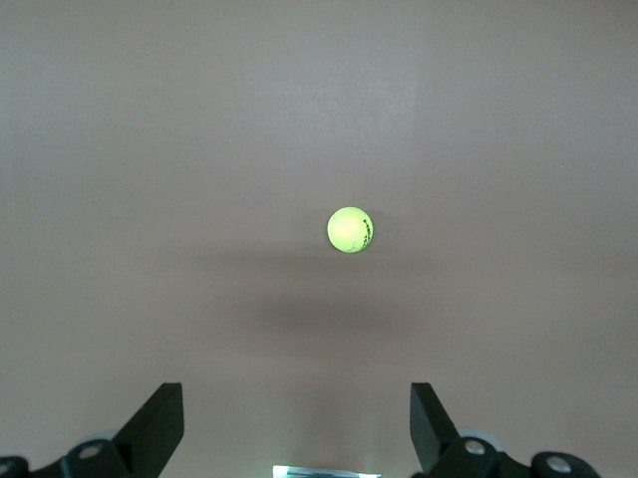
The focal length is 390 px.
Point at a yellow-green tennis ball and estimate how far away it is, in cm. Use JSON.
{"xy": [351, 228], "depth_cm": 54.5}
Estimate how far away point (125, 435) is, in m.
0.12
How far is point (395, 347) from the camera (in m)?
0.63
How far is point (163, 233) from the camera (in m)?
0.61
